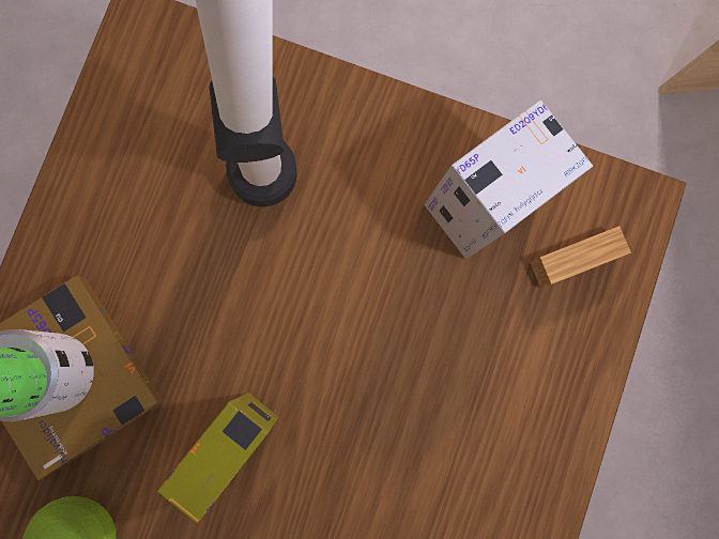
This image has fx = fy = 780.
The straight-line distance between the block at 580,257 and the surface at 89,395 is 49 cm.
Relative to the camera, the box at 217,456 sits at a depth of 59 cm.
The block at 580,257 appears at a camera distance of 76 cm.
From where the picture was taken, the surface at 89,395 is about 73 cm away.
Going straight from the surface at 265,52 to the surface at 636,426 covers 117 cm.
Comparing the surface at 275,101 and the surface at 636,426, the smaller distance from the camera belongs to the surface at 275,101.
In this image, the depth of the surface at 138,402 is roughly 73 cm.
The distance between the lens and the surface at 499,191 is 63 cm.
